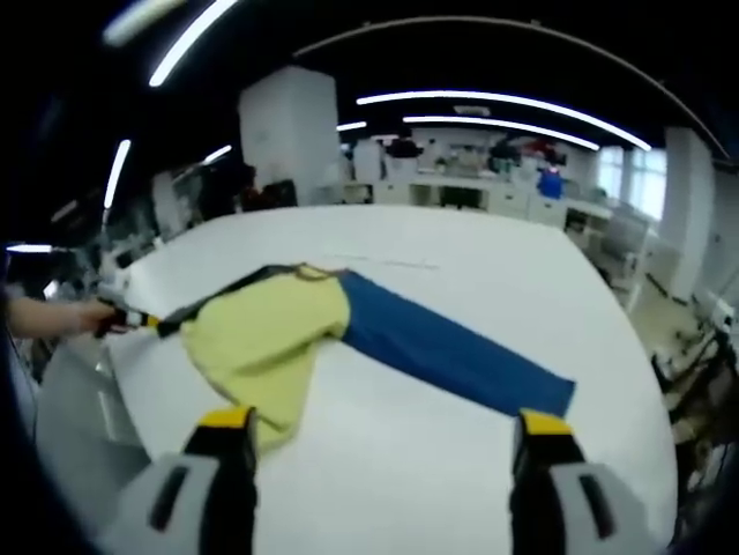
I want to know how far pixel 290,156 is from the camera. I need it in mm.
Depth: 2395 millimetres.
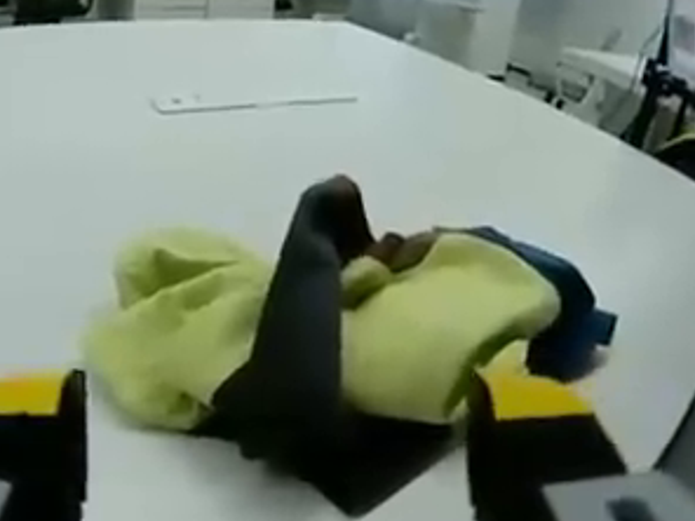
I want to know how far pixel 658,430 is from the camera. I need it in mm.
Depth: 269 millimetres.
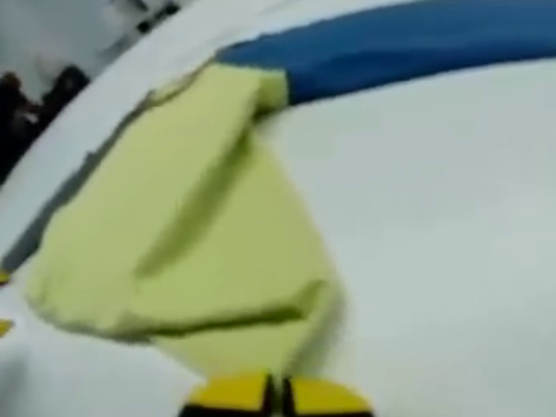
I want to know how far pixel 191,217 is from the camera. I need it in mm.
Depth: 203 millimetres.
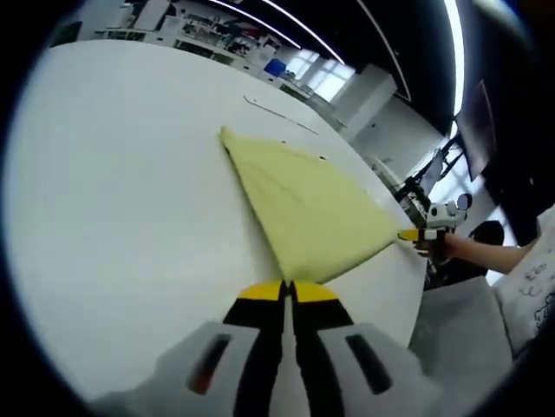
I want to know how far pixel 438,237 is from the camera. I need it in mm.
Depth: 312 millimetres.
